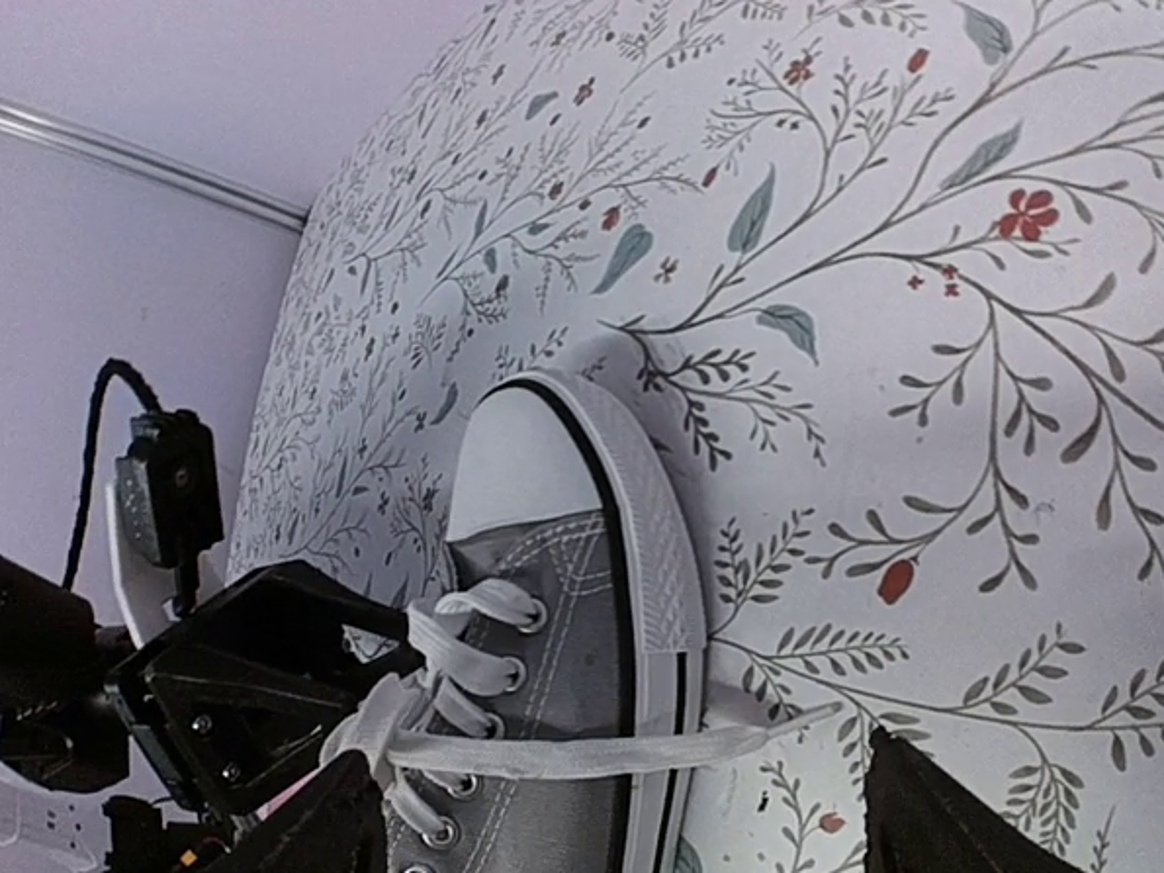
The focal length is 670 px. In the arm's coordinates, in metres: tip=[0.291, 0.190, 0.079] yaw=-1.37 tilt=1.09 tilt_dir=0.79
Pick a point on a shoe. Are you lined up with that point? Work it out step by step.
Shoe: at (531, 756)
Going straight down, the gripper lands at: (849, 743)
Offset right in the picture ≈ -0.059 m
Offset up in the picture ≈ 0.000 m
Picture right, in the arm's axes = (cos(yaw), sin(yaw)) = (cos(-1.37), sin(-1.37)) = (0.199, -0.980)
Picture up, in the arm's axes = (-sin(yaw), cos(yaw)) = (0.980, 0.199)
Move = offset right × picture right + offset up × picture up = -0.059 × (0.199, -0.980) + 0.000 × (0.980, 0.199) = (-0.012, 0.058) m
Target = tip + move = (0.291, 0.190) + (-0.012, 0.058) = (0.279, 0.248) m
Length of the move = √((-0.012)² + 0.058²) = 0.059 m
Lined up (within 0.02 m)? 0.059 ≥ 0.02, so no
